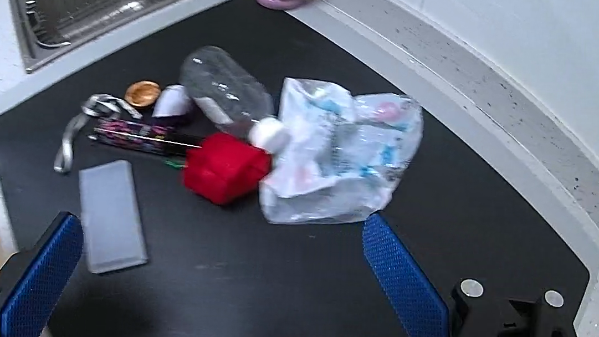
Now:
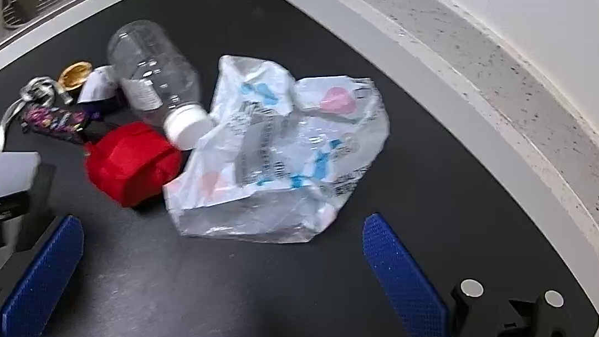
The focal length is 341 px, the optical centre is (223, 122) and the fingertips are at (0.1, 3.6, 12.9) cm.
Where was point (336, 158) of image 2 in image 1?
[398, 149]
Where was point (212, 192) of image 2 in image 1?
[304, 182]
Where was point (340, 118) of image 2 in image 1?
[388, 125]
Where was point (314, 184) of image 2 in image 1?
[378, 172]
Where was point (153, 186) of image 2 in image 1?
[249, 183]
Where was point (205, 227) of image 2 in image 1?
[290, 215]
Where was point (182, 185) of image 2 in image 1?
[279, 179]
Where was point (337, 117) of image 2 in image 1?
[386, 124]
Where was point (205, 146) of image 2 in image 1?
[296, 147]
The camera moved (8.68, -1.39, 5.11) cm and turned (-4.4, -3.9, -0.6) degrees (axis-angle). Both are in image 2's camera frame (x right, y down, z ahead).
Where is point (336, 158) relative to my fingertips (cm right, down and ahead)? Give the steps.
In image 1: (398, 149)
Lens distortion: too large to triangulate
Depth by eye ≈ 17.4 cm
Right of the camera ≈ 6.0 cm
Down from the camera ≈ 1.9 cm
From the fingertips = (right, down, depth) − fingertips = (6.0, 1.9, 17.4) − (0.1, 3.6, 12.9) = (5.9, -1.7, 4.5) cm
If I closed now, would that point be between the fingertips? no
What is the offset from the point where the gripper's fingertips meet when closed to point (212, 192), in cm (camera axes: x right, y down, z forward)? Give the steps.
In image 1: (304, 182)
Lens distortion: small
Corrected for the turn = (304, 182) rotated by (4.4, 3.9, 0.6) degrees = (327, 157)
Parallax in x = 327 − 212 = 115 px
Pixels from centre = 327 − 223 = 104 px
Depth = (focal length × move right − pixels from centre × move ahead) / parallax = (341 × 8.68 − 104 × 5.11) / 115 = (2959.88 − 531.44) / 115 = 2428.44 / 115 = 21.1 cm
Right of the camera = (x − centre x) × depth / focal length = (212 − 223) × 21.1 / 341 = -0.7 cm
Down from the camera = (y − centre y) × depth / focal length = (192 − 122) × 21.1 / 341 = 4.3 cm
From the fingertips = (right, down, depth) − fingertips = (-0.7, 4.3, 21.1) − (0.1, 3.6, 12.9) = (-0.8, 0.7, 8.2) cm
If I closed now, would that point be between the fingertips? no
